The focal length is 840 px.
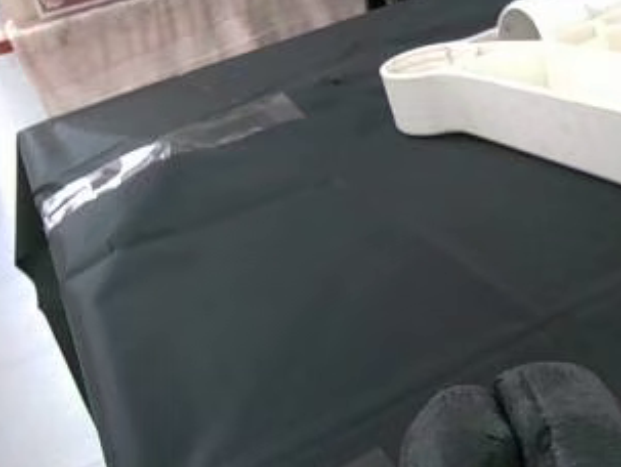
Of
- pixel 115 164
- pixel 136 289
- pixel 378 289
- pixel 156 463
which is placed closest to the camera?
pixel 156 463

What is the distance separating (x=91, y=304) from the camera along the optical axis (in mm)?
375

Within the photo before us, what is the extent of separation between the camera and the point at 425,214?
0.354 m

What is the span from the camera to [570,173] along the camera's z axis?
350mm

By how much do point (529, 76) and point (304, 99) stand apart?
18.4cm

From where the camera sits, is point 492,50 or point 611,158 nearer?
point 611,158

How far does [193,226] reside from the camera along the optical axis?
16.23 inches

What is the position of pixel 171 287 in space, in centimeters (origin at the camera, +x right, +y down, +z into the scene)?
(-5.7, 2.4, 36.3)

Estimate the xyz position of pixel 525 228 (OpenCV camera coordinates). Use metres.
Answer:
(0.083, -0.002, 0.317)

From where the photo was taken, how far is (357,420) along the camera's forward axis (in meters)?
0.247

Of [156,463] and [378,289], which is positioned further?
[378,289]

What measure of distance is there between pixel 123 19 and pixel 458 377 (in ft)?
3.347

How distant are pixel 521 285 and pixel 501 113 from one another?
4.84 inches

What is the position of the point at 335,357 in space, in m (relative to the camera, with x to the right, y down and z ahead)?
(0.008, 0.042, 0.280)

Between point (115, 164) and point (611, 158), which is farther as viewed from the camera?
point (115, 164)

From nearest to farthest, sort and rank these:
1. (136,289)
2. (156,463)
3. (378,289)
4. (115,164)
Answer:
(156,463), (378,289), (136,289), (115,164)

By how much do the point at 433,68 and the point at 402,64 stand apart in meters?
0.024

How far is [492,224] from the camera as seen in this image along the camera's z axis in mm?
328

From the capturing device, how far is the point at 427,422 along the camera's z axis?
82 mm

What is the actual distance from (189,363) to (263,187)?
0.146m

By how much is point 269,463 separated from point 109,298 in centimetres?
15.5

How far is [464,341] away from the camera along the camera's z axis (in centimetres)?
26.5

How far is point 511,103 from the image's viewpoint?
0.370 metres
